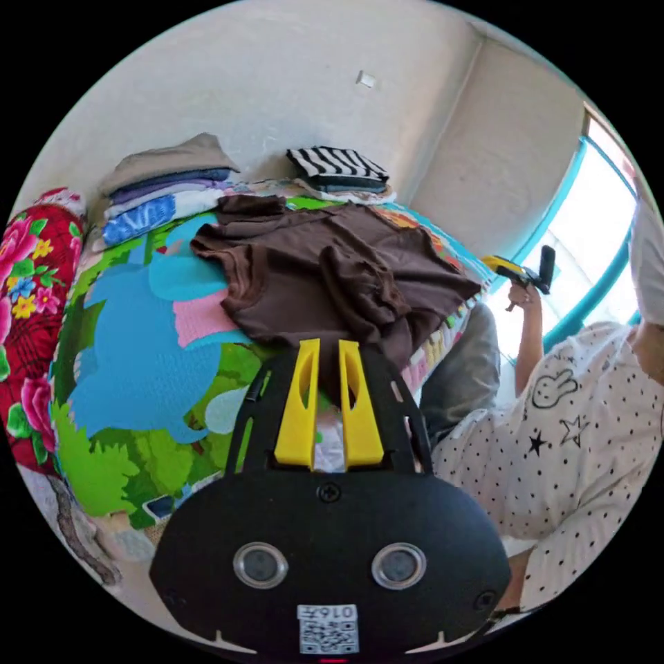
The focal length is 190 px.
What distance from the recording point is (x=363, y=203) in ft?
2.630

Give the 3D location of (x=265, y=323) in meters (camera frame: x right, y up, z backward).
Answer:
(-0.104, 0.023, -0.284)

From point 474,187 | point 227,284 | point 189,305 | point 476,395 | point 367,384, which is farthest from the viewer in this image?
point 474,187

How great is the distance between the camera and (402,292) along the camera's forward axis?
408mm

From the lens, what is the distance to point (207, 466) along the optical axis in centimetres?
16.5

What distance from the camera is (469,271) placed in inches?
25.48

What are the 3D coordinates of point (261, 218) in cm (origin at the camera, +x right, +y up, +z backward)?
(-19.4, 32.1, -44.3)

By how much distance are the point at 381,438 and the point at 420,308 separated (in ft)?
1.231

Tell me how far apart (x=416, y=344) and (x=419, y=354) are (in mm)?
29

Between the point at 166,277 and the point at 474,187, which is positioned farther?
the point at 474,187

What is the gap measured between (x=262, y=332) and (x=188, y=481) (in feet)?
0.726

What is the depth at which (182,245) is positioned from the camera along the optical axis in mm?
353

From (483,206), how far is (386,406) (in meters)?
2.044

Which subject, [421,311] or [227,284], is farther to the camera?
[421,311]

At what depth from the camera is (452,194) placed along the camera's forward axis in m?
1.289

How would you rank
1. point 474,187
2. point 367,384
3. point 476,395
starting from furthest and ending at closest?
1. point 474,187
2. point 476,395
3. point 367,384

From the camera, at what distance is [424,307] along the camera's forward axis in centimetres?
39.3

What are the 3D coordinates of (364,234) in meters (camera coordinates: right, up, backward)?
(0.092, 0.320, -0.546)

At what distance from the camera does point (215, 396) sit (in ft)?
0.694

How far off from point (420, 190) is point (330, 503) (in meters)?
2.213

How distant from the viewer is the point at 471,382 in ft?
1.671

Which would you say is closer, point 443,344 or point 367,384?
point 367,384

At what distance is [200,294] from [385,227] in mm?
624
